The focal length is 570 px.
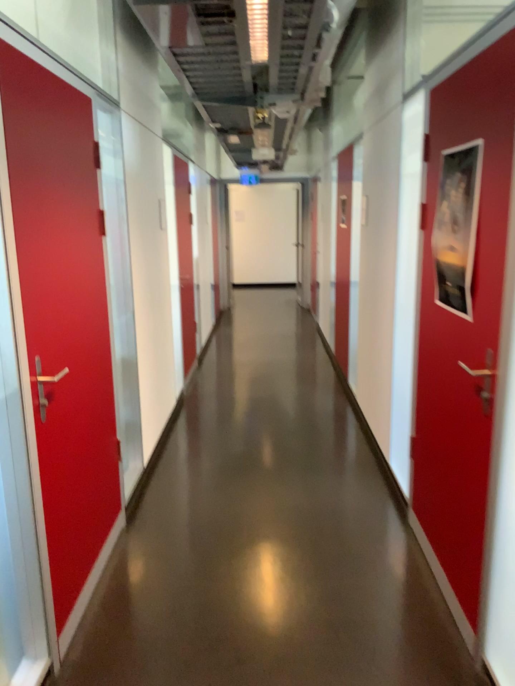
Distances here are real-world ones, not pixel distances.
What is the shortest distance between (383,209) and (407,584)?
2.13 m

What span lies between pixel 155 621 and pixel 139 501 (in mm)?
997

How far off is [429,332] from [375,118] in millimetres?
1849

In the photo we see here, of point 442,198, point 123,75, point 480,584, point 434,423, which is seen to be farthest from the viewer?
point 123,75

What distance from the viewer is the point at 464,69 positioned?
201 centimetres

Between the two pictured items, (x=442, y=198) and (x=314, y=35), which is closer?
(x=442, y=198)

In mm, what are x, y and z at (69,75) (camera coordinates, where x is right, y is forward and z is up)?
(-732, 2230, 1023)

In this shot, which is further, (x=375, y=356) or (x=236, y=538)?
(x=375, y=356)

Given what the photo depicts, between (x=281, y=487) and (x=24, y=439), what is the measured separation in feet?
5.95

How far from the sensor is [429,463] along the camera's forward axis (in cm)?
246

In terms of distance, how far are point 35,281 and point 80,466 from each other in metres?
0.87

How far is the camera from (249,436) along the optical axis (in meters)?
4.06

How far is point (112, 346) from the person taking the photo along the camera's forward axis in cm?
307

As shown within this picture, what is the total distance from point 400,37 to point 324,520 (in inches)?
103

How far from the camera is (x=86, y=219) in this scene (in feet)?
7.96

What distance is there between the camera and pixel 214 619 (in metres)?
2.24

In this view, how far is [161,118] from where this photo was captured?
414cm

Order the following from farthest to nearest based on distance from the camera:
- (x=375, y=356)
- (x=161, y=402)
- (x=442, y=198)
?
(x=161, y=402) → (x=375, y=356) → (x=442, y=198)

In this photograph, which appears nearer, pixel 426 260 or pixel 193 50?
pixel 426 260

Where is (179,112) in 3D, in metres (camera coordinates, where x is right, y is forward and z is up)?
(-0.66, 4.91, 1.93)

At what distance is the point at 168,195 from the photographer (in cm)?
445

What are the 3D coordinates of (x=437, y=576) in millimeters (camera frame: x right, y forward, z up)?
(739, 2322, -984)

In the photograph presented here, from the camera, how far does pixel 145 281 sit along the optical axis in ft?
12.4
